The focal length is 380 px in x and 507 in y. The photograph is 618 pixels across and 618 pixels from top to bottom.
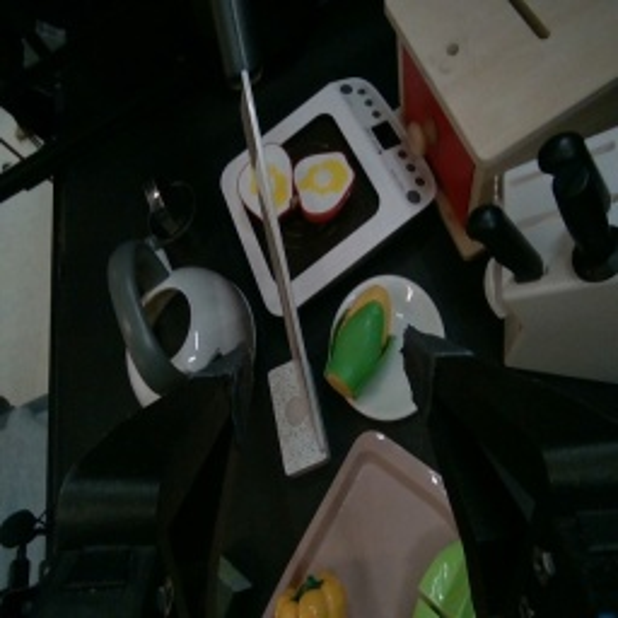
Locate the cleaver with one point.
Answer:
[283,290]

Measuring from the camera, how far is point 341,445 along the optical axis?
1.155ft

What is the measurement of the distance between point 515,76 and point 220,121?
0.366 meters

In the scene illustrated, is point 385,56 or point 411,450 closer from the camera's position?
point 411,450

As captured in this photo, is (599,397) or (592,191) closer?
(592,191)

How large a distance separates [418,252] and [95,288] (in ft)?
1.302

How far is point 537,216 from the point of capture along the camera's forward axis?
0.807ft

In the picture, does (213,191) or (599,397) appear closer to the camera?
(599,397)

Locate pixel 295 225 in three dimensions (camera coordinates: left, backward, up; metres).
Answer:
(0.016, -0.392, 0.063)

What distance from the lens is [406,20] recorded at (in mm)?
323

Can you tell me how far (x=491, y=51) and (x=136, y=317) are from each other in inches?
12.57

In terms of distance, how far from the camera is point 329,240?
0.381m

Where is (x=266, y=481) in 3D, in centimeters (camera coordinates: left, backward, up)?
(4.2, -35.8, -12.4)

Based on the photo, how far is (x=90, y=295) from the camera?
47.8 centimetres

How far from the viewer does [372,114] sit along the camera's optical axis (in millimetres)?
420

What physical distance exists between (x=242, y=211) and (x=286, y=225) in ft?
0.191

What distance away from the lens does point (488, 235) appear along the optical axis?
0.208 meters

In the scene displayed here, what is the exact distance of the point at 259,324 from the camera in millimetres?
405
